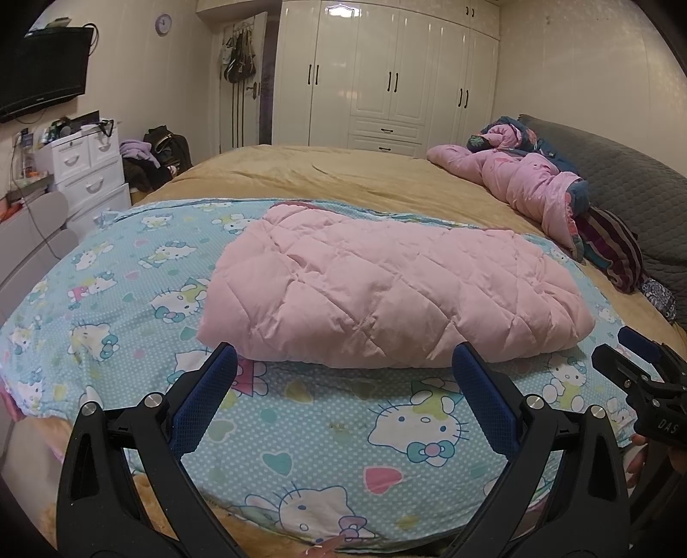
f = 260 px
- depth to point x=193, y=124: 231.7 cm
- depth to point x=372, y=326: 24.9 cm
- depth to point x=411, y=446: 21.3 cm
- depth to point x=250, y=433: 21.1 cm
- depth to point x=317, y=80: 209.9 cm
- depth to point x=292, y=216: 40.9 cm
